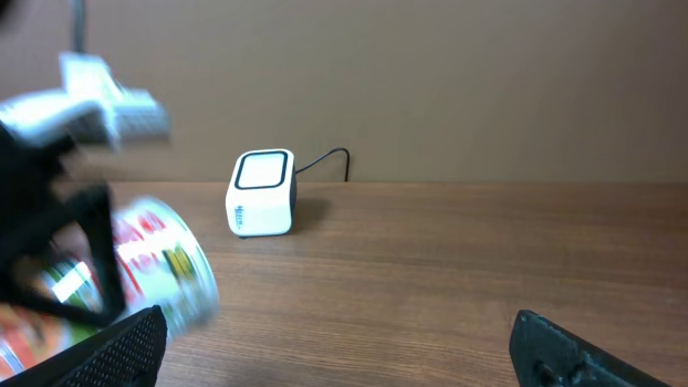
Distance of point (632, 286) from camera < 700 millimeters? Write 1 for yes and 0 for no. 1
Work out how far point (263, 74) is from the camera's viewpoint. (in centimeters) 58.9
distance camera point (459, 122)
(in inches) 22.2
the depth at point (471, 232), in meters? 0.468
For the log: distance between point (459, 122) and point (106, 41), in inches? 24.2
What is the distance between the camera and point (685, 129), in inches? 20.1
